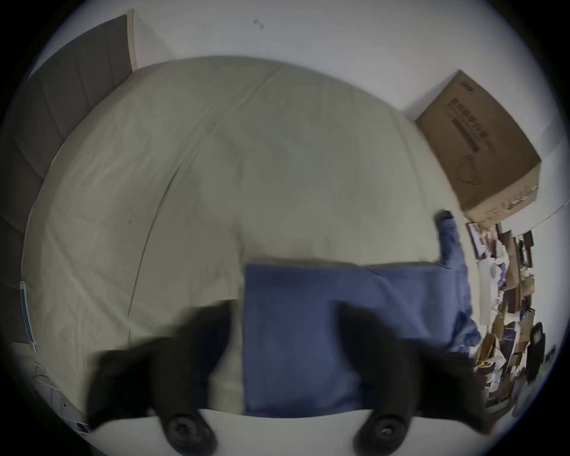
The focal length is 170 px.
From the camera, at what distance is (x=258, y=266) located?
7.29 inches

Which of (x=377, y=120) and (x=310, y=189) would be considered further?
(x=377, y=120)

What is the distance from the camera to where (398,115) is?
55.6cm

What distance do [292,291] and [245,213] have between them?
109 mm

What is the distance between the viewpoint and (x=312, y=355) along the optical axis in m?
0.135

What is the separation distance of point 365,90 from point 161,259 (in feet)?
3.146

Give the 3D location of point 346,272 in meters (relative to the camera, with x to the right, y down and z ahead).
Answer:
(0.069, 0.050, 0.180)

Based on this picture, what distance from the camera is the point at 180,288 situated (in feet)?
0.508

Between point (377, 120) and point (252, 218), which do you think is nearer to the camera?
point (252, 218)

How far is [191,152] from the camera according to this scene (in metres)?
0.216

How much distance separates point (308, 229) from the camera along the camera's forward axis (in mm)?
217

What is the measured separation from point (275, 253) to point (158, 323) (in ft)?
0.532

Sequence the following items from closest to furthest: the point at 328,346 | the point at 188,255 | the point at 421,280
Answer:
the point at 328,346 < the point at 188,255 < the point at 421,280

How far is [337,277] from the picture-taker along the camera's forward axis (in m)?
0.173

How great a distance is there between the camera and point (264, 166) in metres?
0.236

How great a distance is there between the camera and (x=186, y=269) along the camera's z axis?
16.4 centimetres

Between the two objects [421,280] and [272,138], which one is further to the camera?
[272,138]

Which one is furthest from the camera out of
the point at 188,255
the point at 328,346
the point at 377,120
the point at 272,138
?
the point at 377,120

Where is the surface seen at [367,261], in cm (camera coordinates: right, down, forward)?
(11.8, 4.7, 22.3)

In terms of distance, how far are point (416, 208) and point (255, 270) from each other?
0.367 meters

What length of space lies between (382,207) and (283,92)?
0.364m

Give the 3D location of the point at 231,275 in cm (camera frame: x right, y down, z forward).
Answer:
(-5.9, 5.2, 17.4)

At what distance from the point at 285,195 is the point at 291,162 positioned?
6.3 centimetres
